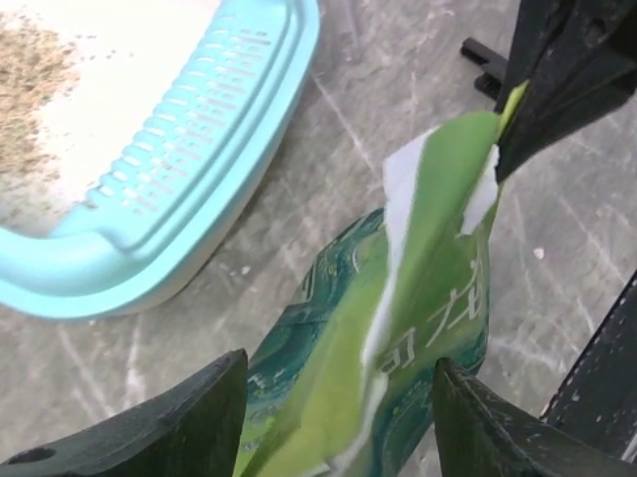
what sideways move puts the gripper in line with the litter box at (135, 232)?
0.134 metres left

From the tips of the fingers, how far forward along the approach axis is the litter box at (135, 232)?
0.151 metres

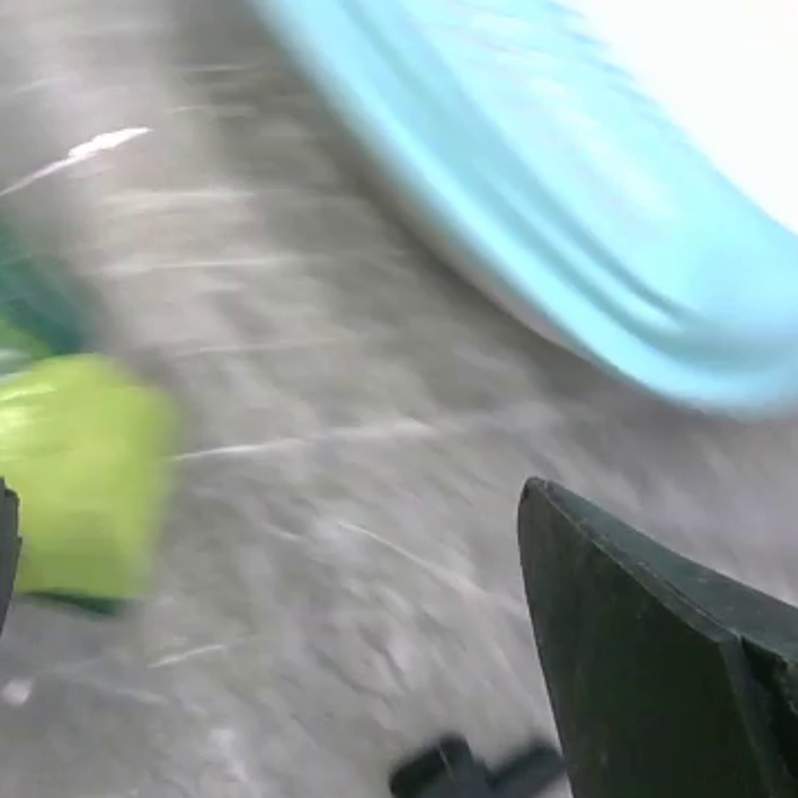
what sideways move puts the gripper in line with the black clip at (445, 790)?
0.063 metres right

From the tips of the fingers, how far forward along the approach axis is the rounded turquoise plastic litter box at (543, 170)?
0.144 metres

